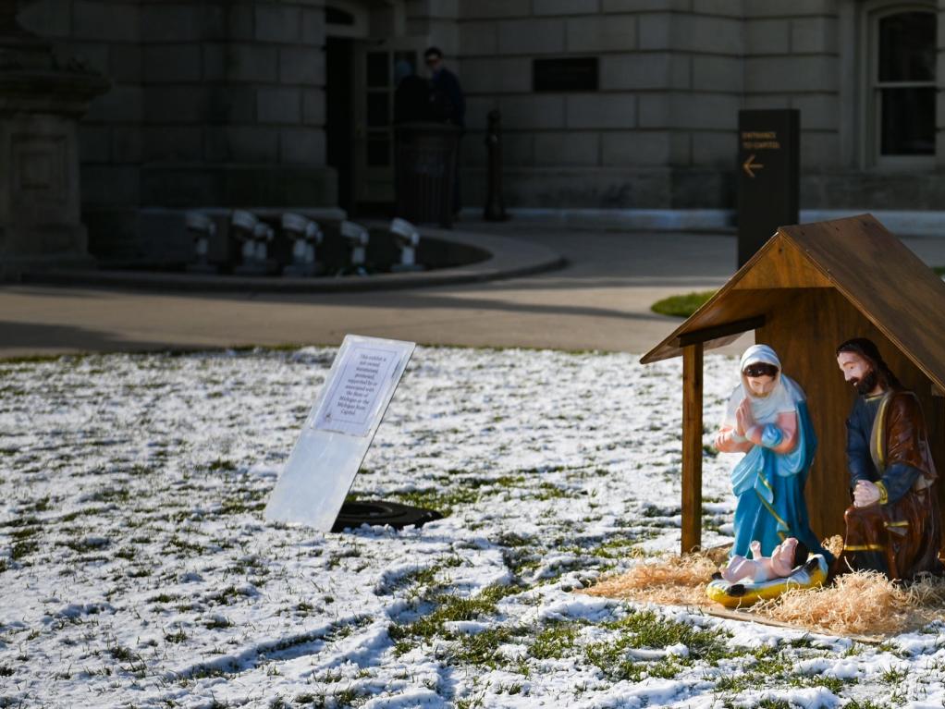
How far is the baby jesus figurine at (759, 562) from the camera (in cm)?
564.8
